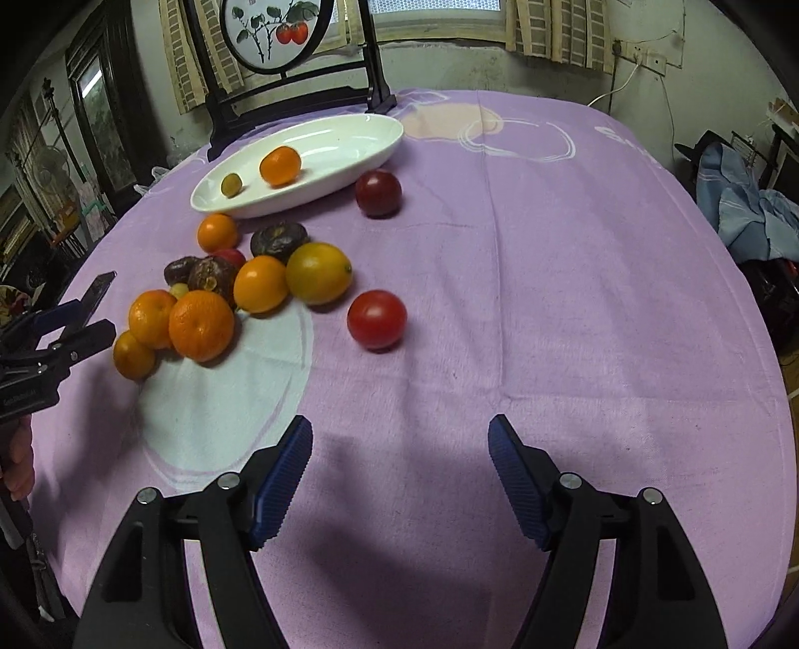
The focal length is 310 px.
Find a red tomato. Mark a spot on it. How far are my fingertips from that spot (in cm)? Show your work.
Where the fingertips would meet: at (404, 425), depth ≈ 12.9 cm
Red tomato: at (375, 316), depth ≈ 14.4 cm
Ahead = object depth - fingertip depth = 14.4 - 12.9 = 1.5 cm
Right of the fingertips ≈ -1.3 cm
Down from the fingertips ≈ -4.8 cm
Total distance = sqrt(ahead^2 + right^2 + down^2) = sqrt(1.5^2 + (-1.3)^2 + (-4.8)^2) = 5.2 cm
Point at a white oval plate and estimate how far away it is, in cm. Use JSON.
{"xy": [339, 147], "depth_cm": 33.2}
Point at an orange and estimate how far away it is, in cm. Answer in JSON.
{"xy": [200, 318], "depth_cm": 15.2}
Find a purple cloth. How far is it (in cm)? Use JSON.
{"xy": [573, 298], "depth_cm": 16.3}
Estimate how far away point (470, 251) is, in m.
0.197
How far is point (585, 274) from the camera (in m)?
0.172
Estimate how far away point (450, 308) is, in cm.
17.2
